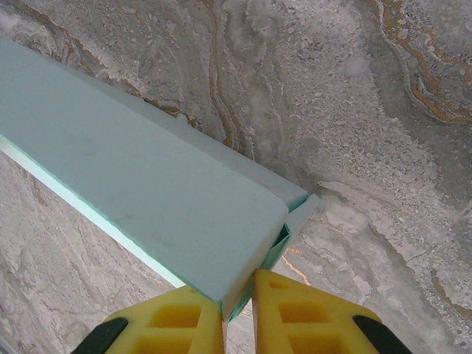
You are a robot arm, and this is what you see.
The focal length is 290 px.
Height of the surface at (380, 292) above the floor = 0.0 cm
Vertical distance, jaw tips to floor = 10.4 cm
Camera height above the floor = 19.0 cm
